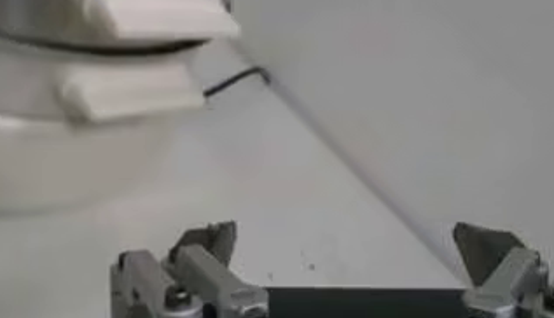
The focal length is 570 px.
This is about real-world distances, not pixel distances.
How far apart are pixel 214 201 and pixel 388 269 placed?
0.167 metres

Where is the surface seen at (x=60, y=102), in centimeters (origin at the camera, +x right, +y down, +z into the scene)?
(-12.8, -3.4, 34.8)

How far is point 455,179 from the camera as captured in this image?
22.70 inches

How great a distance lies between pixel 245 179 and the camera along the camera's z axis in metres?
0.515

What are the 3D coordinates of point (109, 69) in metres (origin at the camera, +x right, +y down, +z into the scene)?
(-0.100, -0.055, 0.348)

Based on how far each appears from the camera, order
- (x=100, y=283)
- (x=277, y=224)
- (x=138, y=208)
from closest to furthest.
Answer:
(x=100, y=283) → (x=138, y=208) → (x=277, y=224)

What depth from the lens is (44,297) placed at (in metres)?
0.368

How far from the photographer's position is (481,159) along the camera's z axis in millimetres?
554

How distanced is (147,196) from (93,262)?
0.240 feet

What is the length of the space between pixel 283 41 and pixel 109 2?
1.442ft

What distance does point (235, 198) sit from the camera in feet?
1.616

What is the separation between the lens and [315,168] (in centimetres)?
56.7

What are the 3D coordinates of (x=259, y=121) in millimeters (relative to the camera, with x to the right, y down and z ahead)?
(-17, -39, 579)

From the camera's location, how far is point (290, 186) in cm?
53.6

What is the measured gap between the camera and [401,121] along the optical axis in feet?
1.982

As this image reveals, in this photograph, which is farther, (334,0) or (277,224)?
(334,0)

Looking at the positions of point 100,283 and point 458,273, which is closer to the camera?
point 100,283

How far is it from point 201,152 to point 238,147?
0.130 feet

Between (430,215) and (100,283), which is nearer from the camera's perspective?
(100,283)

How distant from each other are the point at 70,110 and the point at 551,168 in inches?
16.03

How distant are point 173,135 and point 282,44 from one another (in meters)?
0.253

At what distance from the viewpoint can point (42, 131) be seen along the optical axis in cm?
36.2

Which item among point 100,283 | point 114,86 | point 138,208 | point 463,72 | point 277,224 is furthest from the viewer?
point 463,72
